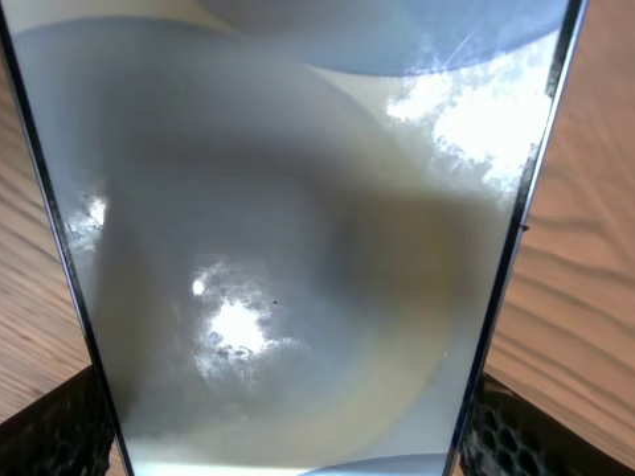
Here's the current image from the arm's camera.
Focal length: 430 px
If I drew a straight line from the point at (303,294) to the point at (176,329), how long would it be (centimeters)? 2.5 cm
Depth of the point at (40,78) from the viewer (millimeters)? 59 mm
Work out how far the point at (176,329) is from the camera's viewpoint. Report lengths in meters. 0.080 m
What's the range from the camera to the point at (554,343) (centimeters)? 18.5 cm
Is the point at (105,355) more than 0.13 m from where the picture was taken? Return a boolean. False
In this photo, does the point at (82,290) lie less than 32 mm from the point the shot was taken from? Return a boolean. False
